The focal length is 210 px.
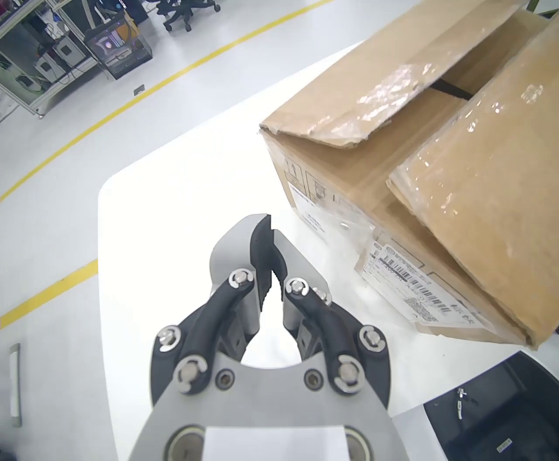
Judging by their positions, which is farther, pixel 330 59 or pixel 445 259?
pixel 330 59

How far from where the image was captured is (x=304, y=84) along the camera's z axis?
0.431m

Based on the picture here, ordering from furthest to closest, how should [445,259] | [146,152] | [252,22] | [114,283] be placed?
[252,22]
[146,152]
[114,283]
[445,259]

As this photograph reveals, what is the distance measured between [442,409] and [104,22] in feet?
11.464

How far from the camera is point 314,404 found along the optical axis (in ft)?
0.179

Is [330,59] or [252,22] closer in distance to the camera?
[330,59]

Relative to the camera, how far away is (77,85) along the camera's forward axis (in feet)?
7.694

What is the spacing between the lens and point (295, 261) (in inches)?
4.07

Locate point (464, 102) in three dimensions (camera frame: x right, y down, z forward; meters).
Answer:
(0.156, -0.105, 0.154)

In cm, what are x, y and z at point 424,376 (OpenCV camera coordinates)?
(17.4, 16.3, 22.2)

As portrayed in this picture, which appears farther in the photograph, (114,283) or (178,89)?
(178,89)

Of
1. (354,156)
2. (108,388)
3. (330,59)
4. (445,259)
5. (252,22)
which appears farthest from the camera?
(252,22)

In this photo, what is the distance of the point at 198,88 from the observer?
5.277 feet

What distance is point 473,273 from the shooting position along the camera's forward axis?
0.104m

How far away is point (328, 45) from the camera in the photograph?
4.692 ft

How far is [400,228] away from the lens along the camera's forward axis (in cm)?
13.2

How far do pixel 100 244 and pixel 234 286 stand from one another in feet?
1.574

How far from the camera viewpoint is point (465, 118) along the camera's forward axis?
0.387ft

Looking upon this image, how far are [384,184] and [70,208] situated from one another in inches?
81.89

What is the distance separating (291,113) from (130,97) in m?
2.435

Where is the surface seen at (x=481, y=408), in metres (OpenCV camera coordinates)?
(0.506, 0.422, 0.433)

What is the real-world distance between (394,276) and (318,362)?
0.153m

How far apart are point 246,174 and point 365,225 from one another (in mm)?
274
